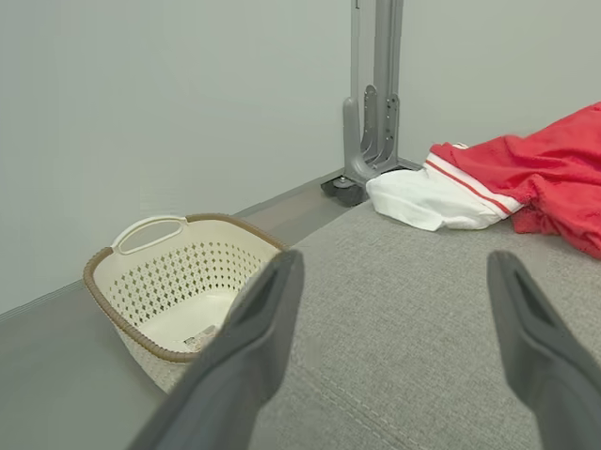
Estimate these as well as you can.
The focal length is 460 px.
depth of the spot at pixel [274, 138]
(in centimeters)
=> 92.4 centimeters
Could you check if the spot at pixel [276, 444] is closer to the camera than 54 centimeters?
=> yes
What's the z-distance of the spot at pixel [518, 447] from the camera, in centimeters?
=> 20.3 centimeters
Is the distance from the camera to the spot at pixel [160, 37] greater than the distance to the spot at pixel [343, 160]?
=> no
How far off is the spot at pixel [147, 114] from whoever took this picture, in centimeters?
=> 74.7 centimeters
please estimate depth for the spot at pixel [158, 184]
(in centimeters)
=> 80.0 centimeters
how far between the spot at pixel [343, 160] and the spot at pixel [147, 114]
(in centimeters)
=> 47.3 centimeters
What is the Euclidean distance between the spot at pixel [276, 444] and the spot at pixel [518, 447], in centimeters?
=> 13.6 centimeters
